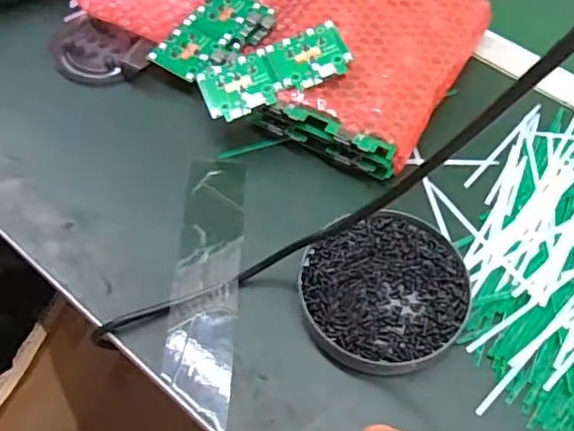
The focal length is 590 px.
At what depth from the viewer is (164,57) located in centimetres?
51.1

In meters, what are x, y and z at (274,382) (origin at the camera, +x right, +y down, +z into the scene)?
(-0.008, 0.105, 0.372)

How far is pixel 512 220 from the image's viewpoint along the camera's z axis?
43.8cm

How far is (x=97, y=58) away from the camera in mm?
531

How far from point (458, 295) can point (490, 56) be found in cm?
26.6

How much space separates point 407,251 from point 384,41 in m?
0.189

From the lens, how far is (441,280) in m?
0.394

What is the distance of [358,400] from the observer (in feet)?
1.218

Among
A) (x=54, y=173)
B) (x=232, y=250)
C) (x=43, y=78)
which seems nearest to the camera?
(x=232, y=250)

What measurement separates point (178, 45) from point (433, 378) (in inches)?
13.54

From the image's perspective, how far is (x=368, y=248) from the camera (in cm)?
40.5

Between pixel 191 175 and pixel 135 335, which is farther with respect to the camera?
pixel 191 175

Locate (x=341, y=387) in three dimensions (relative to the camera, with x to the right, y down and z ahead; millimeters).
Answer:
(35, 109, 375)

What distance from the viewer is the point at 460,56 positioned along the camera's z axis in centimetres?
49.7

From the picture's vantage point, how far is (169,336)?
39.0cm

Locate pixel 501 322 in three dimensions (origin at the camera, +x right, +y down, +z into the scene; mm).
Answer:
(144, 72, 392)

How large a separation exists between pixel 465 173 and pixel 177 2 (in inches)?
12.41

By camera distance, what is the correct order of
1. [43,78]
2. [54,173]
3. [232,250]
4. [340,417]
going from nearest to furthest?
1. [340,417]
2. [232,250]
3. [54,173]
4. [43,78]

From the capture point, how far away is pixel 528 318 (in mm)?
391

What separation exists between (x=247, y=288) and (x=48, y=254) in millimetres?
142

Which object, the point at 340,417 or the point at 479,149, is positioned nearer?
the point at 340,417

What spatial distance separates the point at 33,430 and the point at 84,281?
8.61 inches
